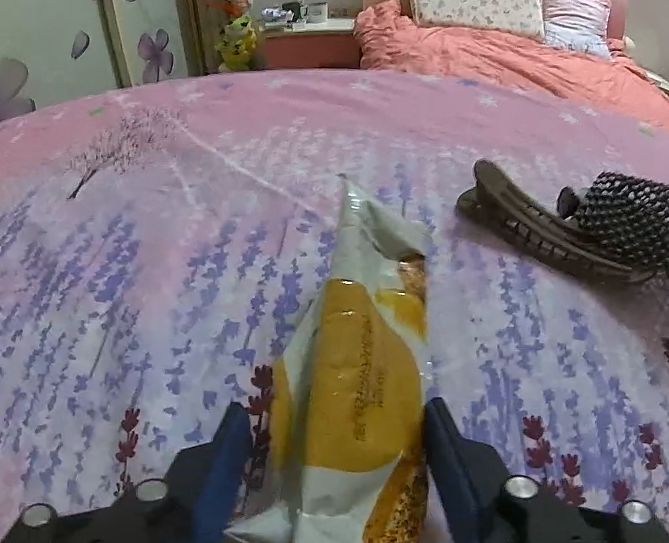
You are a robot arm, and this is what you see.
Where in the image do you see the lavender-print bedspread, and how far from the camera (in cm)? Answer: x=42, y=312, 15.9 centimetres
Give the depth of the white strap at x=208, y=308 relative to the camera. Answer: I can't tell, because I don't see any white strap.
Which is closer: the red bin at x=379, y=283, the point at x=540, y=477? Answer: This photo doesn't show any red bin.
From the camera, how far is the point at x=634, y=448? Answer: The depth is 11.0 centimetres.
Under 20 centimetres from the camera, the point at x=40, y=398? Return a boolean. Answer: true
